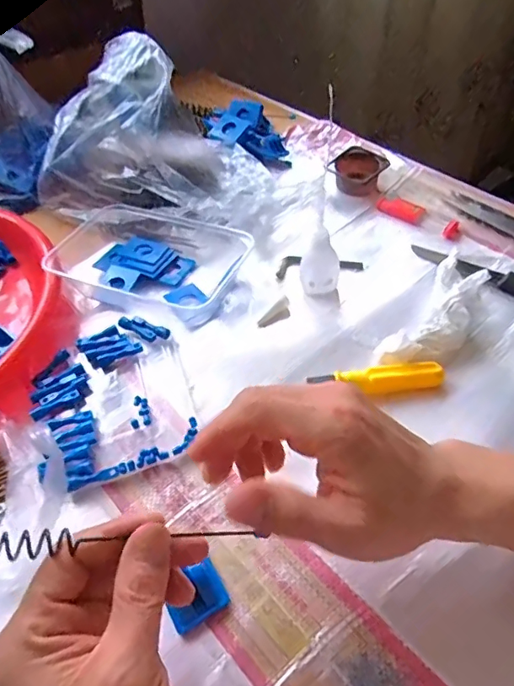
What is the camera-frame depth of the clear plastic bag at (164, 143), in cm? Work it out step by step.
Edge pixels: (38, 177), (273, 177)
Actual size parallel to the image plane ≈ 23.4 cm
Size in the image = 273 - 38 = 235 px
Focal length ≈ 500 px
Distance = focal length * actual size / size in the image = 500 * 23.4 / 235 = 49.8 cm
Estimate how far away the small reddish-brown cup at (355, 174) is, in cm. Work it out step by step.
Edge pixels: (330, 161), (376, 188)
Actual size parallel to the image plane ≈ 5.6 cm
Size in the image = sqrt((376 - 330)^2 + (188 - 161)^2) = 53 px
Distance = focal length * actual size / size in the image = 500 * 5.6 / 53 = 52.8 cm
